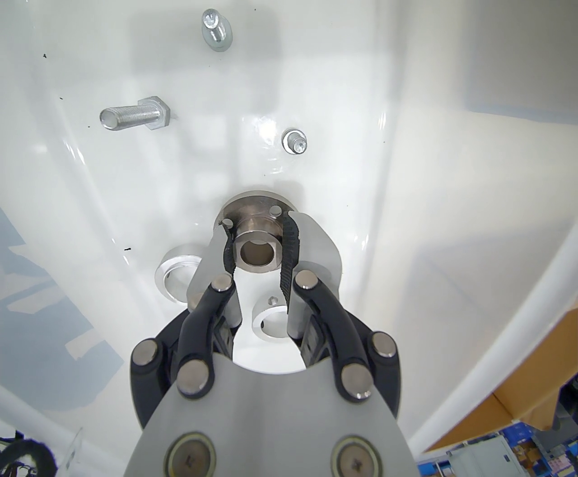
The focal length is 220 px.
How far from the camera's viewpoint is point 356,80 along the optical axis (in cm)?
10.4

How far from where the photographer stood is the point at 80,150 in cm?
11.4

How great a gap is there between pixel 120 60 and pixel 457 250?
0.823 feet

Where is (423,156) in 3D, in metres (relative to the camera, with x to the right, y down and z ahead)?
(0.090, -0.047, 0.128)

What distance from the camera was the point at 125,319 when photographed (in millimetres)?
185

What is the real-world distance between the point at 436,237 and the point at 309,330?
0.454 feet

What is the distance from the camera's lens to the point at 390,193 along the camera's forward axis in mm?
139

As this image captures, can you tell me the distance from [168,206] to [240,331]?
13.4 centimetres

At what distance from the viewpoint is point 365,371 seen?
0.057 meters

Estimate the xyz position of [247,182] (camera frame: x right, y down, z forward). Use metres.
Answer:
(-0.018, -0.029, 0.129)

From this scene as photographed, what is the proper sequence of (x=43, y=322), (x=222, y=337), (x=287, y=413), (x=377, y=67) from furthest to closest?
(x=43, y=322) → (x=377, y=67) → (x=222, y=337) → (x=287, y=413)

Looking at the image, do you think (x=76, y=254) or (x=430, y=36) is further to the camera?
(x=76, y=254)

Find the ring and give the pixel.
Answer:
[174,276]

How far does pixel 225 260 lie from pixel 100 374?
0.260 meters

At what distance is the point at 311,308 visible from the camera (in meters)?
0.081

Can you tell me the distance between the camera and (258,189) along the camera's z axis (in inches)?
5.15

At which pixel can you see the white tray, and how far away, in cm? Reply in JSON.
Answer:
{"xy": [429, 203], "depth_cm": 14.5}

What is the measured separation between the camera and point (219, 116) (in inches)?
4.32

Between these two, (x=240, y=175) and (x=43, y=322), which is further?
(x=43, y=322)
